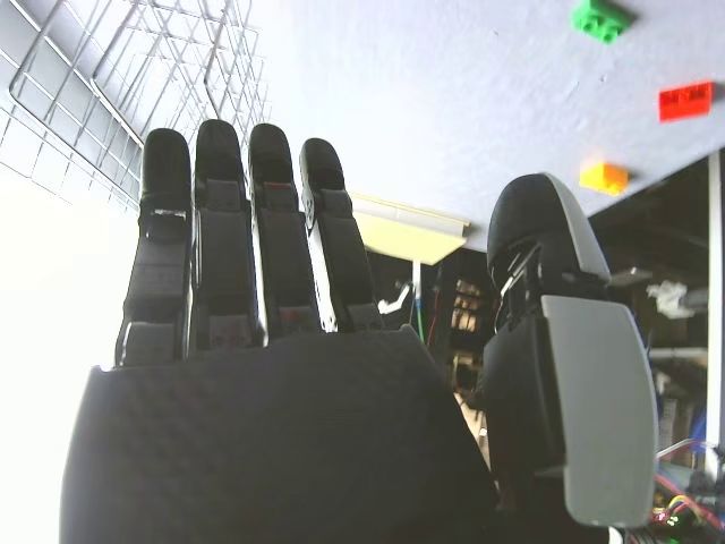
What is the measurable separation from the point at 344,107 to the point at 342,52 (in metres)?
0.069

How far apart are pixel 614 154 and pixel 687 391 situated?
196.2 centimetres

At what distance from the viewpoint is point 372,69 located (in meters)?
0.292

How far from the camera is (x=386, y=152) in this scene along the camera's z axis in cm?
41.5

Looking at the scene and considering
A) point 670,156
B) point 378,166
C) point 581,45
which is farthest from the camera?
point 378,166

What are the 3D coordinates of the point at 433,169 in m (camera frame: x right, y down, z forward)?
(0.081, -0.145, 0.429)

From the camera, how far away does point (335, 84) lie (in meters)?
0.319

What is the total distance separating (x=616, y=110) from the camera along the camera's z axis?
0.276m

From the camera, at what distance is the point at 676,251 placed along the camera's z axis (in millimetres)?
900

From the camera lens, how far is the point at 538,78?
0.264 metres

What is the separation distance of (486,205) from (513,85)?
225 mm

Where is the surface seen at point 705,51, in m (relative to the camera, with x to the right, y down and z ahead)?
(0.218, -0.154, 0.212)

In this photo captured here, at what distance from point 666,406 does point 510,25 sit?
88.06 inches

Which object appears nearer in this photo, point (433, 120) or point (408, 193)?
point (433, 120)

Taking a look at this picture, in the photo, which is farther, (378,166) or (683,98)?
(378,166)

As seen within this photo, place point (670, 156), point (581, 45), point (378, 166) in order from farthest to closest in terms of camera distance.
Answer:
point (378, 166), point (670, 156), point (581, 45)

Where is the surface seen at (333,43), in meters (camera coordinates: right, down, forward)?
(-0.024, -0.192, 0.273)

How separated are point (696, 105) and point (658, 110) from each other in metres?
0.023

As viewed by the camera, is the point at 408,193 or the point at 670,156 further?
the point at 408,193

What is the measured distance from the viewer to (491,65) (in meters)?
0.262

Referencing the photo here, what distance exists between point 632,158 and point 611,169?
20 millimetres

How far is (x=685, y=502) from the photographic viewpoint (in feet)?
1.318

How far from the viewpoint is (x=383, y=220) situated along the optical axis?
0.590m
